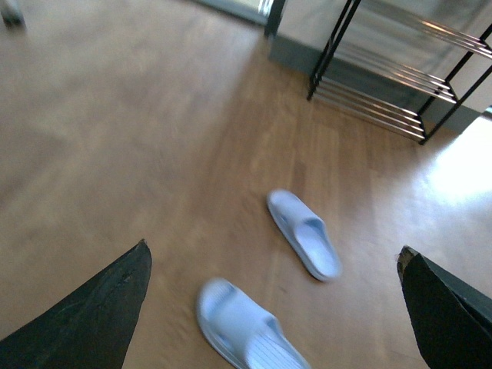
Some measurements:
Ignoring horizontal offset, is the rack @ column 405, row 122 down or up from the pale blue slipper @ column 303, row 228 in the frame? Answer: up
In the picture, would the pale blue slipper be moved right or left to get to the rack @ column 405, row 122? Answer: right
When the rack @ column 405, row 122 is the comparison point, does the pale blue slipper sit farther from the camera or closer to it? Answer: closer
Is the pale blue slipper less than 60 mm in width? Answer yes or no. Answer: no
